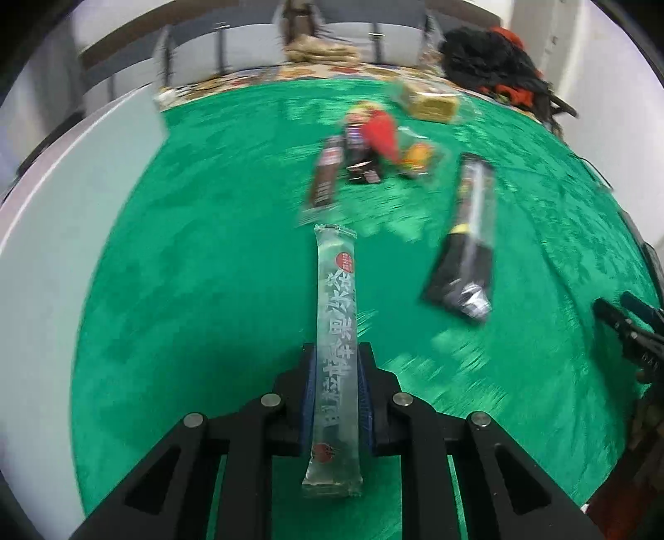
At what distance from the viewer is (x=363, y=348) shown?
113 millimetres

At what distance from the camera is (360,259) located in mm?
165

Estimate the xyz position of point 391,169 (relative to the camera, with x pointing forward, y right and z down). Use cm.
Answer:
(21.8, 5.2, -10.8)

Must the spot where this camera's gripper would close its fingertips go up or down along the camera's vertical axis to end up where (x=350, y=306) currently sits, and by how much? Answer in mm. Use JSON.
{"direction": "up", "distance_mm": 24}

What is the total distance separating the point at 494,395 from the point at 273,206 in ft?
0.665

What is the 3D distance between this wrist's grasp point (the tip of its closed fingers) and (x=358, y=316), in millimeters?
26

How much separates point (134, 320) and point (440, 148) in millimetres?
336

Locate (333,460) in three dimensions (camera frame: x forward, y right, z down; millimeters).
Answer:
(85, -1, 70)

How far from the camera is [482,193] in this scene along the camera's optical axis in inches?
7.62

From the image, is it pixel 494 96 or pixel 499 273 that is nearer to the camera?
pixel 499 273

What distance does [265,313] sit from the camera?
0.474 ft

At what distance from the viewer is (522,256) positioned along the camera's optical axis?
0.570 feet

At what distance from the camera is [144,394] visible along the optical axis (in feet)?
0.369

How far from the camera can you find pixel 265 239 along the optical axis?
6.80 inches

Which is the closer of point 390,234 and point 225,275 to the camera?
point 225,275

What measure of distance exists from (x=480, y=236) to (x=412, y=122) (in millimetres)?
227

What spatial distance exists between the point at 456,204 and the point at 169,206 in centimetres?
25.7

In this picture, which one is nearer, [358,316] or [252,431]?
[252,431]

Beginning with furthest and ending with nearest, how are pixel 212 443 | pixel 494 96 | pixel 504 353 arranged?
pixel 494 96 > pixel 504 353 > pixel 212 443

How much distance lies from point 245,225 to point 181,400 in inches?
5.08

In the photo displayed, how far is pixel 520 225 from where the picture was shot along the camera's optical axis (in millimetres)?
194

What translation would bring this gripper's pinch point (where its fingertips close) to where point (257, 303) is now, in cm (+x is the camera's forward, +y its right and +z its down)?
(1.7, -4.6, -2.4)

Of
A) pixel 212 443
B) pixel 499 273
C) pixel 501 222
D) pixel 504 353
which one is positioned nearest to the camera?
pixel 212 443

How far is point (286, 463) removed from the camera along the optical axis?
0.336ft

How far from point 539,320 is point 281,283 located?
0.612 feet

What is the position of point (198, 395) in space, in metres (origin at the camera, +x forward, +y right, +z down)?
(0.117, -0.076, 0.061)

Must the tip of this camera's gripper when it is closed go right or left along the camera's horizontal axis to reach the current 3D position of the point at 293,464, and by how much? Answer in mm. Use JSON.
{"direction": "left", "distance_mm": 20}
